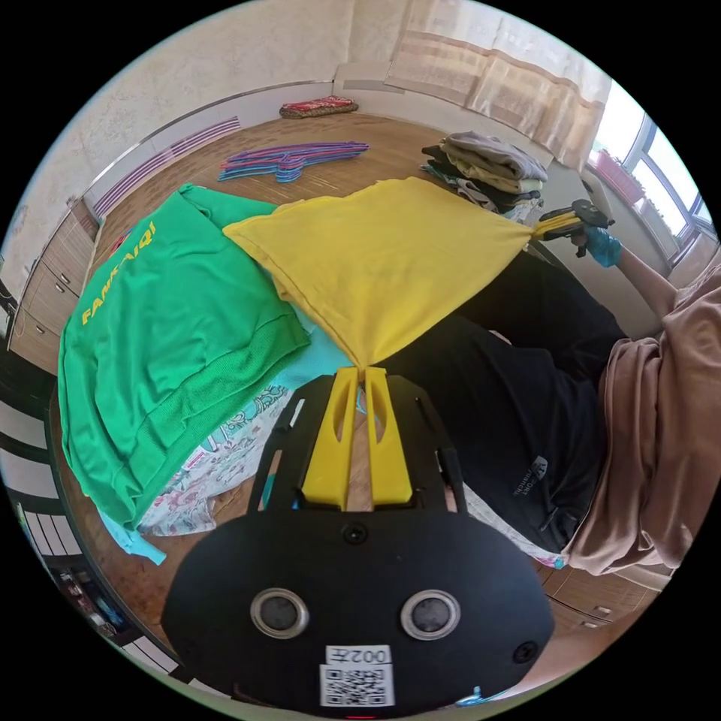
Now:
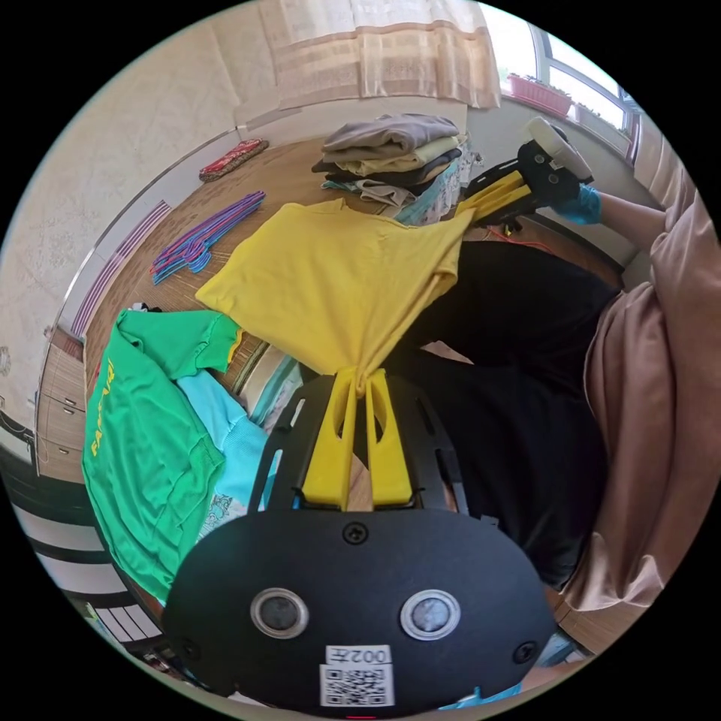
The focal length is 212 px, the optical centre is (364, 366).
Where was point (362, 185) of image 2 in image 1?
[464, 183]
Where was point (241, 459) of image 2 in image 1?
[329, 349]
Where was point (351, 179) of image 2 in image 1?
[452, 174]
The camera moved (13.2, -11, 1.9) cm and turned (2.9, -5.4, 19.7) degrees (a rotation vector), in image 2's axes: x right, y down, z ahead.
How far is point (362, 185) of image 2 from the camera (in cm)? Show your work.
In image 1: (464, 183)
Lens distortion: too large to triangulate
Depth by eye: about 39.2 cm
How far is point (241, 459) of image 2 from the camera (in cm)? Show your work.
In image 1: (329, 349)
Lens distortion: too large to triangulate
Depth by eye: about 22.0 cm
